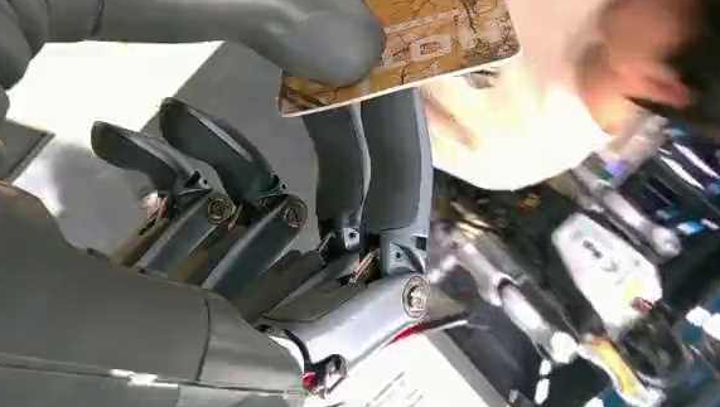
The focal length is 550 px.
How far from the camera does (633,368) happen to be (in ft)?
5.84

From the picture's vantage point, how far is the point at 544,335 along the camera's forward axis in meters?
1.78

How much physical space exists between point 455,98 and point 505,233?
1.26 metres

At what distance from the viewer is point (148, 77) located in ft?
1.81

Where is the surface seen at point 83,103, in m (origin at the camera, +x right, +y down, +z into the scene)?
(-0.261, -0.095, 0.520)

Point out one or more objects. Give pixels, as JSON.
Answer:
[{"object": "card", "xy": [407, 1]}]

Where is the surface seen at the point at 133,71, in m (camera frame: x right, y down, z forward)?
(-0.221, -0.129, 0.533)

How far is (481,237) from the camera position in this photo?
200.0 centimetres

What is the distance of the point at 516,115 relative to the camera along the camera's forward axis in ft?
2.49

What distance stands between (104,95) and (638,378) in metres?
1.83

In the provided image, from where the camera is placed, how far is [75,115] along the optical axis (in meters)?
0.52

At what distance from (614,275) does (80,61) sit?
1705mm

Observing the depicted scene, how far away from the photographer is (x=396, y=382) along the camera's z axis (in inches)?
258.34

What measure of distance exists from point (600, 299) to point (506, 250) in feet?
1.18

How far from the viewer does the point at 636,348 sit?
1802mm
